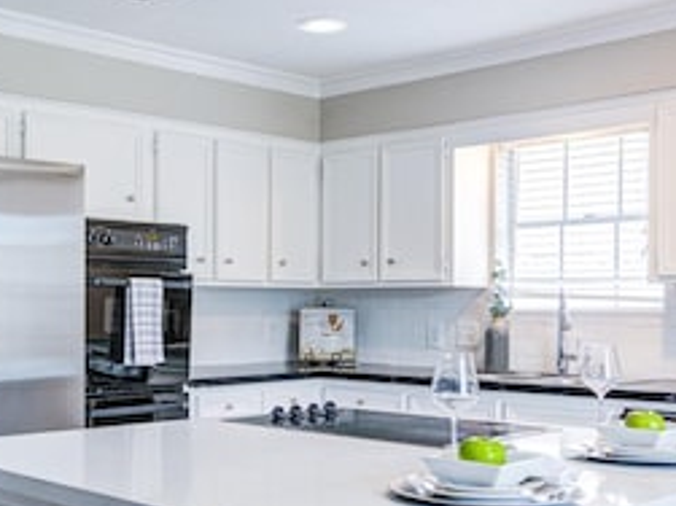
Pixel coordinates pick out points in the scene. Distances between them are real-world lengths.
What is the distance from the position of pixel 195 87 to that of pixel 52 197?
1.47 metres

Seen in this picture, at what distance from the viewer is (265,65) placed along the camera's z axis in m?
5.21

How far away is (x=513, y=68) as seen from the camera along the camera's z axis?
489 centimetres

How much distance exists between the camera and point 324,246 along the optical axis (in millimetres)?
5618

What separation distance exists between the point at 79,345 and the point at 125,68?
148cm

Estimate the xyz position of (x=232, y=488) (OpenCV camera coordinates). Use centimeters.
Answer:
(-19, 43, 188)

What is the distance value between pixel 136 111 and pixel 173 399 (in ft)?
4.38

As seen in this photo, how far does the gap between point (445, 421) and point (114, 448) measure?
174 cm

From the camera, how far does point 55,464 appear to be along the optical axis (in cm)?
209

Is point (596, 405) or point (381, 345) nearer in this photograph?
point (596, 405)

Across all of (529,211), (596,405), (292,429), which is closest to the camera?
(292,429)

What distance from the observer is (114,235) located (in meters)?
4.31

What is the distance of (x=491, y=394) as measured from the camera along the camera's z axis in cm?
445

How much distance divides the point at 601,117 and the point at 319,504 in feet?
10.6

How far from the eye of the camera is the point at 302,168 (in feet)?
18.2

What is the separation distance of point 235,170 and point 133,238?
0.94 meters

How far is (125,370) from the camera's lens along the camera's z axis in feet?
13.8

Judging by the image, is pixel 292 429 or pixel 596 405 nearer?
pixel 292 429

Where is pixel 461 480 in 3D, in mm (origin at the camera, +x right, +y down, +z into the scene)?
(203, 382, 1788)

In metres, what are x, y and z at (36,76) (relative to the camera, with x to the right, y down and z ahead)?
(-1.27, -0.74, 4.29)

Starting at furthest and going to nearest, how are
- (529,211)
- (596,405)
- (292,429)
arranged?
1. (529,211)
2. (596,405)
3. (292,429)

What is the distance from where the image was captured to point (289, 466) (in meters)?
2.16
